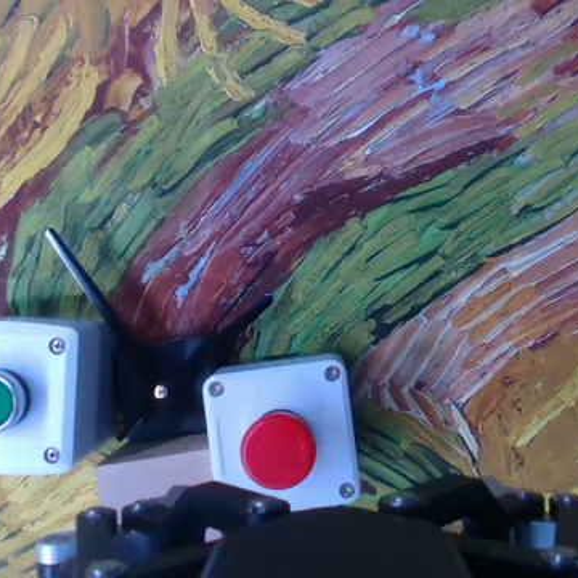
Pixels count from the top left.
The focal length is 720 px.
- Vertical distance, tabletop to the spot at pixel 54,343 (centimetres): 7.1
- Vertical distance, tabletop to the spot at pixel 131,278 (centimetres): 0.0
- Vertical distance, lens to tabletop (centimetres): 42.2
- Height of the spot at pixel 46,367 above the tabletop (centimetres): 7.2
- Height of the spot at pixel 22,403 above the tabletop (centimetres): 7.8
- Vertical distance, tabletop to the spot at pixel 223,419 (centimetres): 6.7
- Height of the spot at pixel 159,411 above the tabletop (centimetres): 1.7
